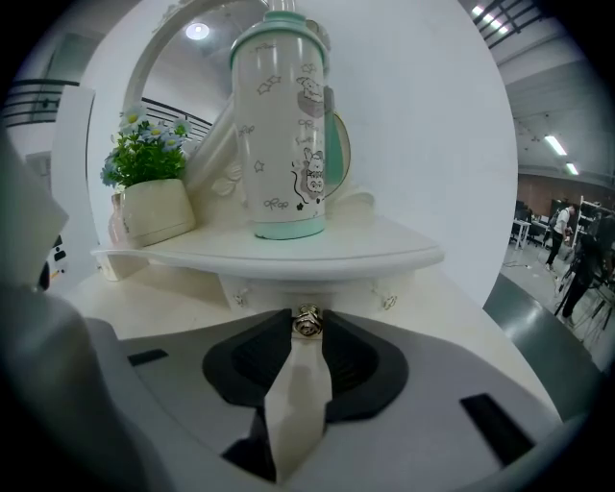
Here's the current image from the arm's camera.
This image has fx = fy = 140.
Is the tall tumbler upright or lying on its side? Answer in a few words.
Upright

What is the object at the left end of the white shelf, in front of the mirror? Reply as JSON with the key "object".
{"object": "potted plant with flowers"}

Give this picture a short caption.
Gripper at a knob below a white shelf

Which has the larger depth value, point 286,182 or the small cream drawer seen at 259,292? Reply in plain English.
Depth comparison of point 286,182 and the small cream drawer seen at 259,292: the farther is the small cream drawer seen at 259,292.

